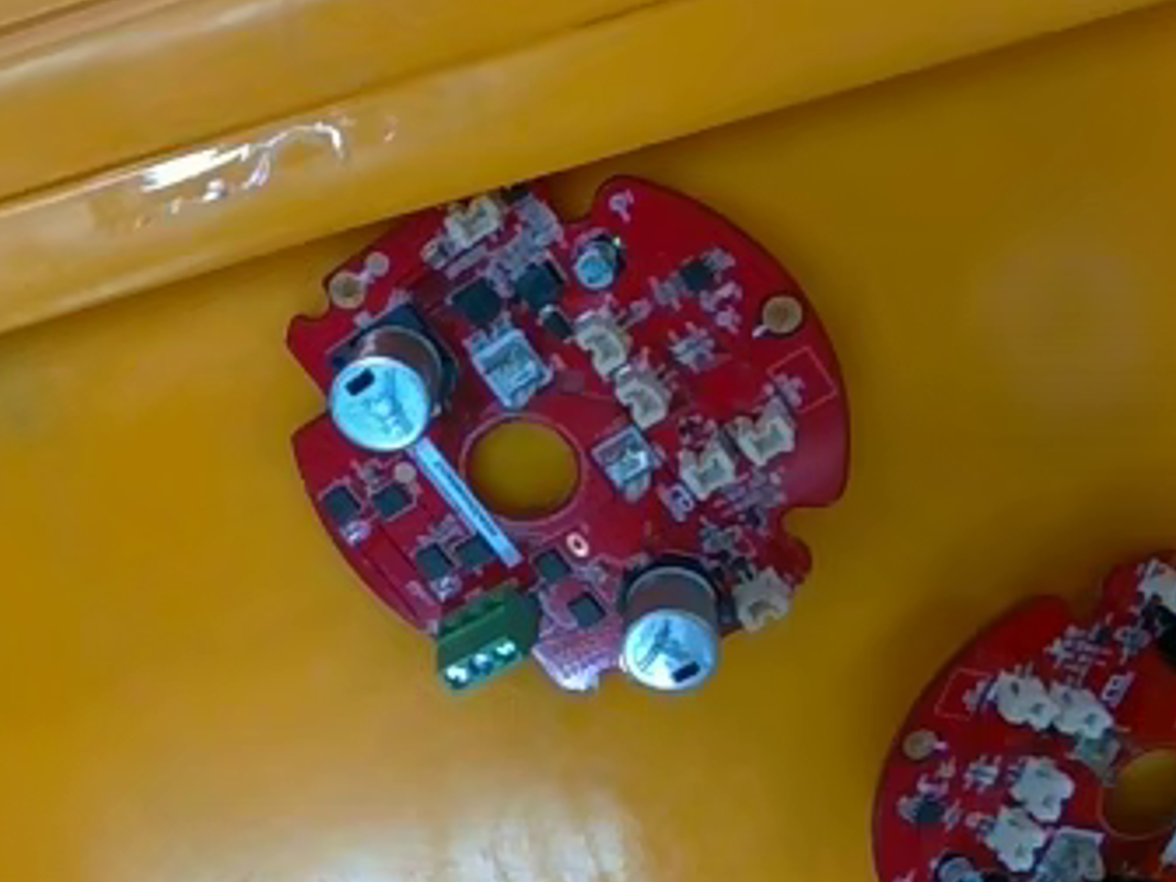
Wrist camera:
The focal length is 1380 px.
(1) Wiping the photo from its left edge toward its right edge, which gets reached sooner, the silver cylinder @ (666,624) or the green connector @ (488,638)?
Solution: The green connector
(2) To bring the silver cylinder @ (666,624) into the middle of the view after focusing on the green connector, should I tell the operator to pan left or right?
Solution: Right
